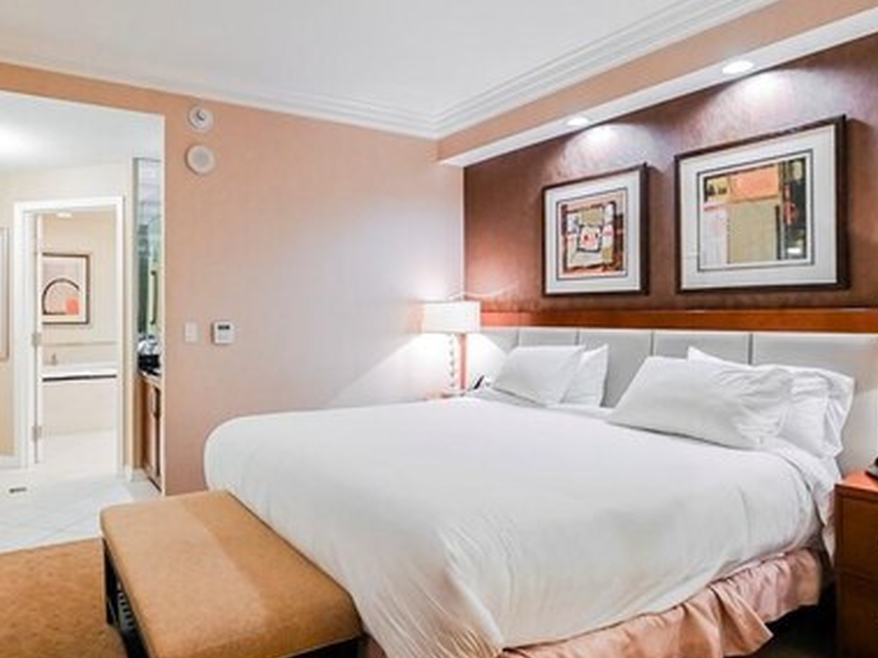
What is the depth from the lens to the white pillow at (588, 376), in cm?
346.5
